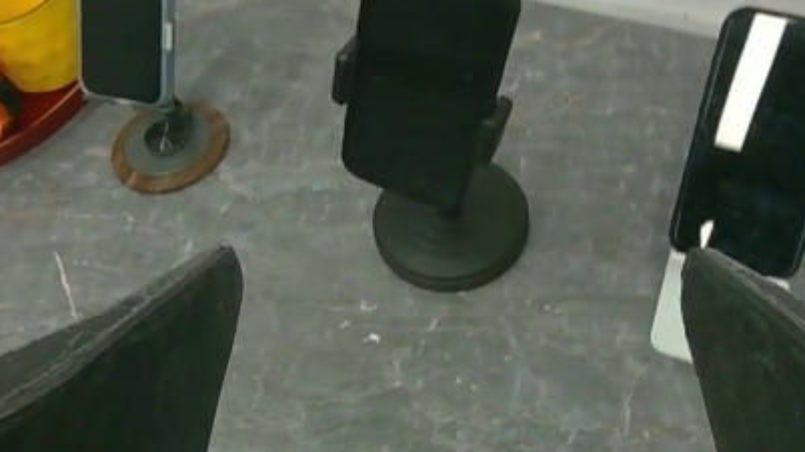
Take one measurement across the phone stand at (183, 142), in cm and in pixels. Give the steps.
Real size: about 9.2 cm
Edge pixels: (113, 167), (226, 127)
Size in pixels = sqrt((226 - 113)^2 + (167 - 127)^2) = 120 px
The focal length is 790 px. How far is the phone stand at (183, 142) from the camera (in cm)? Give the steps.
Distance = focal length * real size / size in pixels = 790 * 9.2 / 120 = 60.6 cm
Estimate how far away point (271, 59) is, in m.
0.688
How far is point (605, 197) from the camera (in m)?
0.578
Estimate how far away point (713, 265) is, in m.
0.132
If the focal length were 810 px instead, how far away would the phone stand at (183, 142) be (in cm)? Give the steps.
Distance = focal length * real size / size in pixels = 810 * 9.2 / 120 = 62.1 cm
